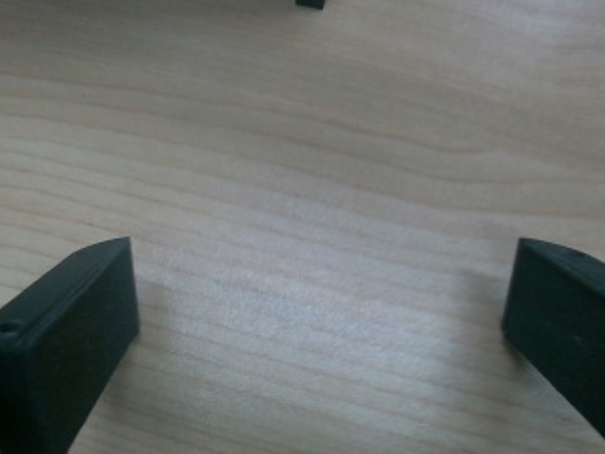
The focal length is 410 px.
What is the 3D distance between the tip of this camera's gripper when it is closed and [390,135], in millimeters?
40

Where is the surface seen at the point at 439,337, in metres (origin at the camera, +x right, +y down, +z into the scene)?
(0.031, 0.025, 0.094)

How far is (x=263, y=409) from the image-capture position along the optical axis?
0.086 meters

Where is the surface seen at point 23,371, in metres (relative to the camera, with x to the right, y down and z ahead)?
(-0.035, 0.018, 0.049)

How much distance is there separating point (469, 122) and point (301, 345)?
7.8 cm

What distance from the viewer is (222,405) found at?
0.086 metres

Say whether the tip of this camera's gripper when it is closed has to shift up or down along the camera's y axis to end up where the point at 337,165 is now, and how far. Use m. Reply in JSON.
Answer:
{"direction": "up", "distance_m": 0.025}

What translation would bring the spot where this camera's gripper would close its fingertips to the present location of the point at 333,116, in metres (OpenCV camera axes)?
(0.005, -0.040, 0.004)

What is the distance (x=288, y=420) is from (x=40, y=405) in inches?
1.94

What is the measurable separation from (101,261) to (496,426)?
0.085 meters

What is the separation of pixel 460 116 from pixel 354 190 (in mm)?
40

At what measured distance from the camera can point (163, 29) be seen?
0.417ft

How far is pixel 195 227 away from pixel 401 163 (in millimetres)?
57

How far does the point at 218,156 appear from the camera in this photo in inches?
4.33

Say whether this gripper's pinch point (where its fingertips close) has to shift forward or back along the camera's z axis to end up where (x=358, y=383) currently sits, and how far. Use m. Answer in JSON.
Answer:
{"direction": "back", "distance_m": 0.023}

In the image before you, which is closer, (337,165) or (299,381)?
(299,381)

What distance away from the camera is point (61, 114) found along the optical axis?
0.113 m

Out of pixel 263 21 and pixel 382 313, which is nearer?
pixel 382 313

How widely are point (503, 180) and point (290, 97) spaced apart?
0.063 m

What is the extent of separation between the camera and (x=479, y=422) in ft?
0.286

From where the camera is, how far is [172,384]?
0.285ft

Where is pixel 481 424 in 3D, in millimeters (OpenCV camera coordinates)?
(37, 41, 87)

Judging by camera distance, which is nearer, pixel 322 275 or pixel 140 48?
pixel 322 275

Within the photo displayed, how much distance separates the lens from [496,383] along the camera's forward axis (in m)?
0.090

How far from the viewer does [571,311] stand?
7.0 cm
